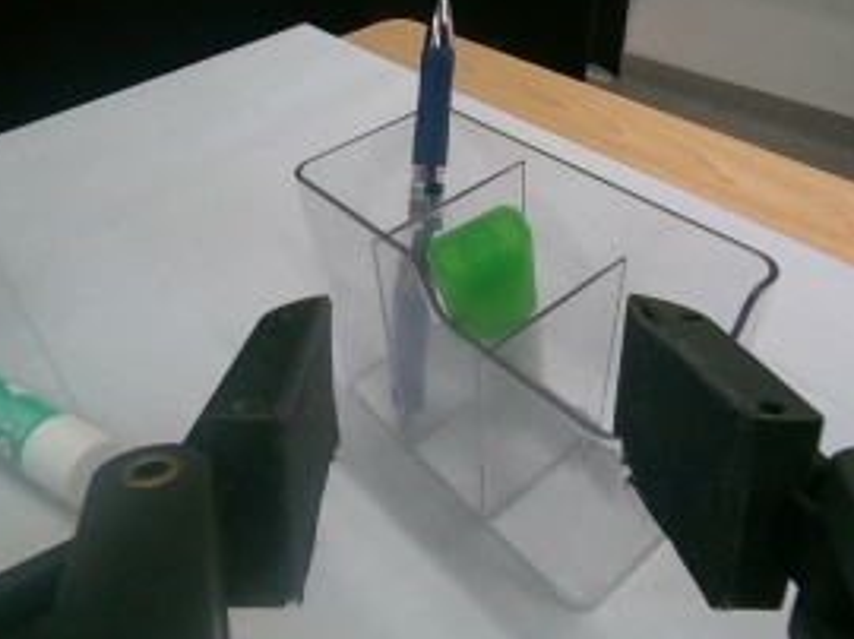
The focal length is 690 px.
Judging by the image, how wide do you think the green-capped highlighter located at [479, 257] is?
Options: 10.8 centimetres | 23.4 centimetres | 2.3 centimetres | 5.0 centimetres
2.3 centimetres
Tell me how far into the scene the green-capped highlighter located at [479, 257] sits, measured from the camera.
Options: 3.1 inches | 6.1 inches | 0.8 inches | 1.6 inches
6.1 inches
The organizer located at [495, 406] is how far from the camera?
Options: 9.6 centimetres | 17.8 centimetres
17.8 centimetres
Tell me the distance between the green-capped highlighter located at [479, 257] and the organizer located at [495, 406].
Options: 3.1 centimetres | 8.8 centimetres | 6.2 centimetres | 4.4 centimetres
4.4 centimetres
